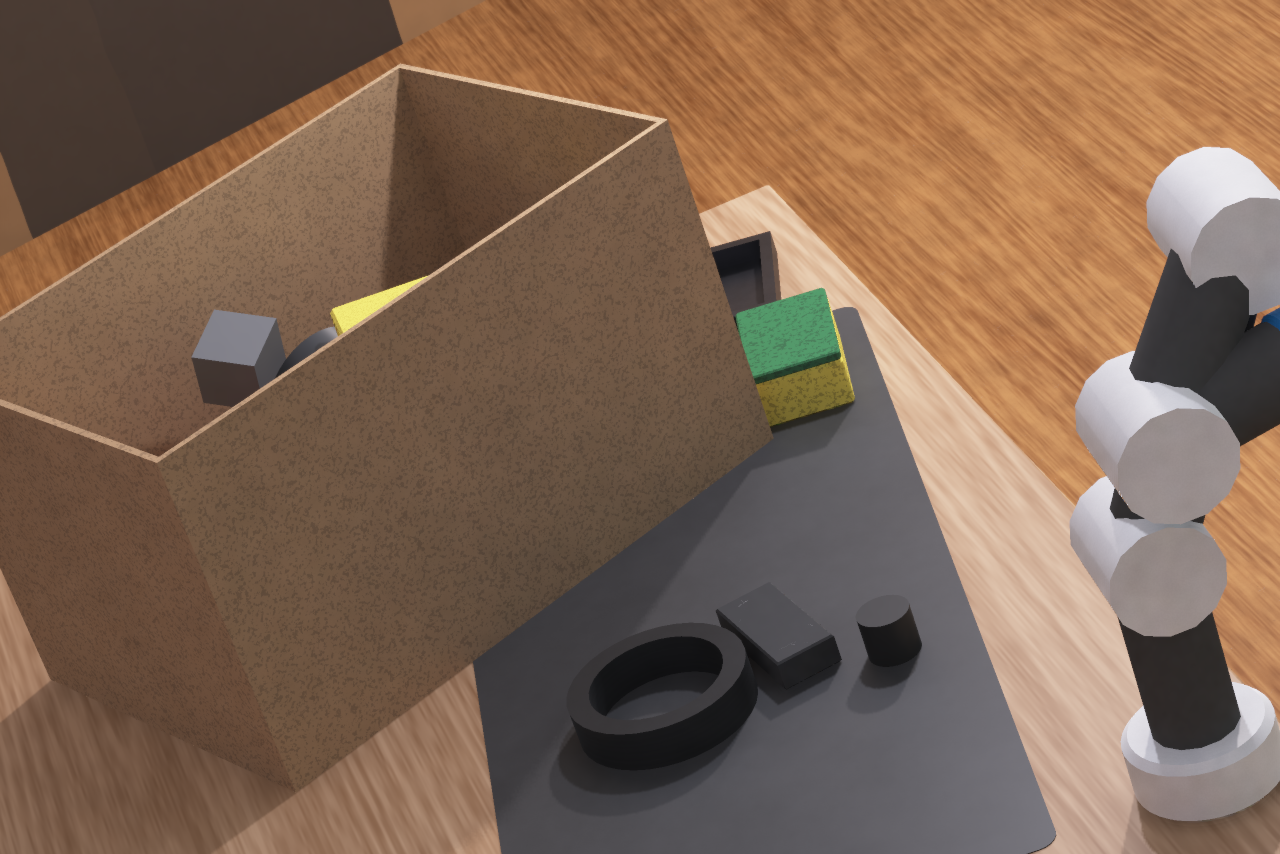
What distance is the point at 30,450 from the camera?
2.189 metres

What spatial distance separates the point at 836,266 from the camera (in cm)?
252.0

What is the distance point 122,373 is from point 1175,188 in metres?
0.788

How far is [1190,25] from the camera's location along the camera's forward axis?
436.3 cm

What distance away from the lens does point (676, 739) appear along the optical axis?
2072 millimetres

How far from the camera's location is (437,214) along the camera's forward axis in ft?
8.127

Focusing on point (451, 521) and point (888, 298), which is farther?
point (888, 298)

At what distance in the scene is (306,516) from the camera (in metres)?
2.137

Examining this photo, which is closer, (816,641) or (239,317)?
(816,641)

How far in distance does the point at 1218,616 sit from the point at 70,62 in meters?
1.974

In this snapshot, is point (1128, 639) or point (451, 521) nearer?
point (1128, 639)

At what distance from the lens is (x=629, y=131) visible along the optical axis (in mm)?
2276

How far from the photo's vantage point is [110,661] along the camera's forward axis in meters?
2.272

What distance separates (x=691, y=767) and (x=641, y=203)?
0.356 meters

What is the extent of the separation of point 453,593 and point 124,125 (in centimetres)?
273.5

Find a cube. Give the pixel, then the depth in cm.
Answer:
(237, 356), 230.8 cm

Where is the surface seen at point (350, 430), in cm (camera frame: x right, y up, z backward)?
(-15.9, -0.2, -214.4)

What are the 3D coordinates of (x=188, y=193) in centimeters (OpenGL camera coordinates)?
(-55.6, 28.7, -481.2)

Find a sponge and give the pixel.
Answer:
(796, 356)
